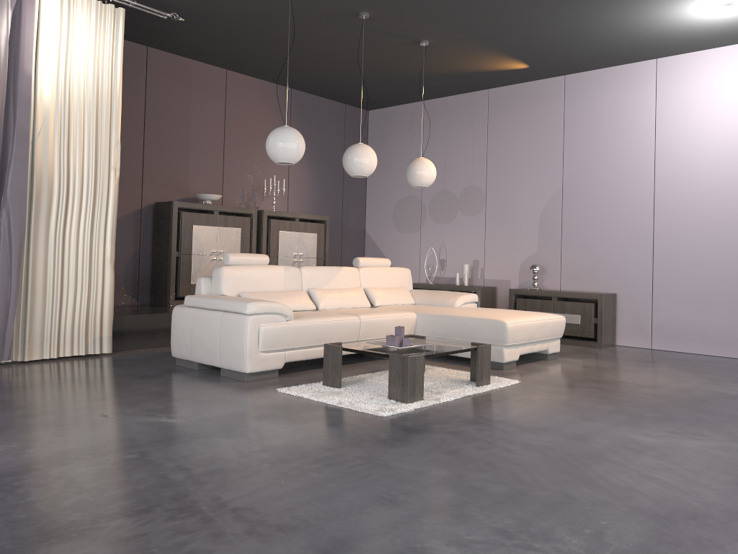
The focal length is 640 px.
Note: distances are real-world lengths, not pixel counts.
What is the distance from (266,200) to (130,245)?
186 centimetres

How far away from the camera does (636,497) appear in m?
2.31

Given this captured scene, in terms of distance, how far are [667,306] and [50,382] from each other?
18.3ft

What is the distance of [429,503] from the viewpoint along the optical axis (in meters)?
2.19

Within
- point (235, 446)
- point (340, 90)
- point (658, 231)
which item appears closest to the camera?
point (235, 446)

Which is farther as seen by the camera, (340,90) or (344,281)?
(340,90)

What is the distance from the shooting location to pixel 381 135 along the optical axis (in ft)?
29.8

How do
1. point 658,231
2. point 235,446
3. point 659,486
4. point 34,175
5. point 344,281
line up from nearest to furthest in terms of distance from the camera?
point 659,486
point 235,446
point 34,175
point 344,281
point 658,231

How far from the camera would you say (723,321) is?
6112 millimetres

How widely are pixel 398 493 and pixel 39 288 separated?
3644 millimetres

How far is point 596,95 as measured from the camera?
7028 millimetres

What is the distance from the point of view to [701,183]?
248 inches

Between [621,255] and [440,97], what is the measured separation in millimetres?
3139

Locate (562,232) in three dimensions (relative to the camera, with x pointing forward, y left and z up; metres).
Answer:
(7.23, -2.19, 0.14)

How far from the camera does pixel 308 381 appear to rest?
4.30 meters

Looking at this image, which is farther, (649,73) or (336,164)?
(336,164)

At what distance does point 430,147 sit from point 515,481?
646 cm

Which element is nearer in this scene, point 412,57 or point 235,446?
point 235,446

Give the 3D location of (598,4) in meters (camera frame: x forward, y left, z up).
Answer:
(5.29, -1.90, 1.99)

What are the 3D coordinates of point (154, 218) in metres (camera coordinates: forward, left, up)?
(6.71, 2.25, 0.28)

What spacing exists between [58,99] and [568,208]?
5.22 metres

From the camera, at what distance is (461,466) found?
8.54ft

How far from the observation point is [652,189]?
6593mm
